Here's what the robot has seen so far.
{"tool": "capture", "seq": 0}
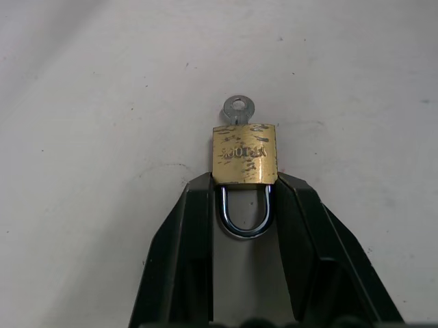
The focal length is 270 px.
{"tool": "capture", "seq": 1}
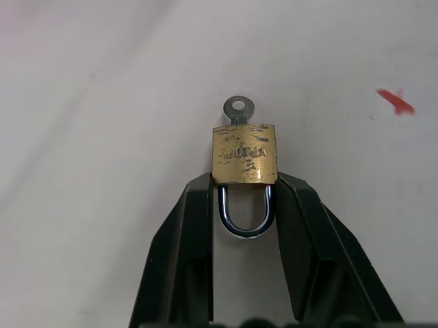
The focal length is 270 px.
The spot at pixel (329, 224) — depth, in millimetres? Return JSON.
{"value_mm": 69}
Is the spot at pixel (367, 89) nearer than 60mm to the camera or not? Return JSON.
{"value": false}
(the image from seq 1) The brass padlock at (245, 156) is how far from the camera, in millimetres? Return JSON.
{"value_mm": 94}
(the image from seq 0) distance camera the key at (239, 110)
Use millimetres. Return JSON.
{"value_mm": 104}
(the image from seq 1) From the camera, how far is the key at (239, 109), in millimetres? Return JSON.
{"value_mm": 113}
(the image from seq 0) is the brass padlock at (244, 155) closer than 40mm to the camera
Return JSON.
{"value": false}
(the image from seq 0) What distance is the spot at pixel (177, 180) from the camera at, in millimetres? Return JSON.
{"value_mm": 108}
